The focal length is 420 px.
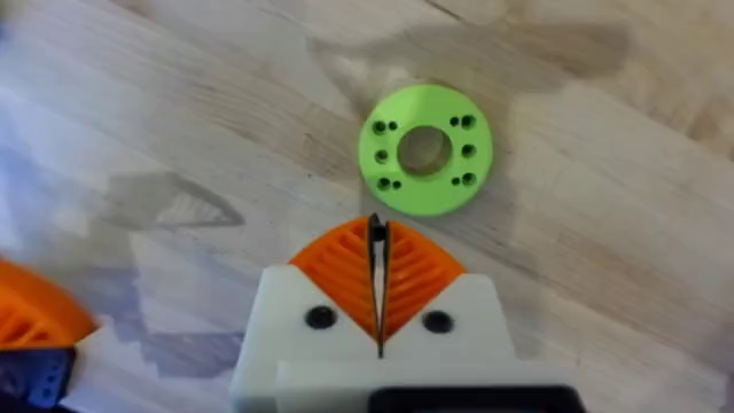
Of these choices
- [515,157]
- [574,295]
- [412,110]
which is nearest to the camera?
[412,110]

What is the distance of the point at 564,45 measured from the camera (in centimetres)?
27.2

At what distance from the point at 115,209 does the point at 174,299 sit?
0.285 feet

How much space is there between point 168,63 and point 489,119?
8.87 inches

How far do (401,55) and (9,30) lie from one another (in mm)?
270

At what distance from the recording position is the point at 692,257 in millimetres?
314

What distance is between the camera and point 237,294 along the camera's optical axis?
0.34 metres

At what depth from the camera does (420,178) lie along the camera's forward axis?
0.956 feet

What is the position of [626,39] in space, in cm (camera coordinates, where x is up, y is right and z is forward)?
(10.4, 16.4, 26.9)

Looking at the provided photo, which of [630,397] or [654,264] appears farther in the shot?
[630,397]

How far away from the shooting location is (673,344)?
0.34 meters

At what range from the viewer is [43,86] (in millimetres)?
299

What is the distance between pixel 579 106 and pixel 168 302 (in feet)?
1.15

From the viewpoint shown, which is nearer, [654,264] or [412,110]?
[412,110]

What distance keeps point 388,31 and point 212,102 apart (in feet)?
0.43

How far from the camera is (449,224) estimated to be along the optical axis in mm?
315

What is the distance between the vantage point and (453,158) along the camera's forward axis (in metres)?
0.28

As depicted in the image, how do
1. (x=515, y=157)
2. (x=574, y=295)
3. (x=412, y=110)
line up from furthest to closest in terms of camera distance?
(x=574, y=295)
(x=515, y=157)
(x=412, y=110)

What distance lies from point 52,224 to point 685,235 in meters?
0.49

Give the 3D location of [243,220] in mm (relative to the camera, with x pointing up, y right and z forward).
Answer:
(-16, -99, 323)

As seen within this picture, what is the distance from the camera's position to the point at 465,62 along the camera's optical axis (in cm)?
27.9

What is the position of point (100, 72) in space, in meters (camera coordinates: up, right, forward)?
(0.090, -0.190, 0.293)

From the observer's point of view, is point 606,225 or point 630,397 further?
point 630,397
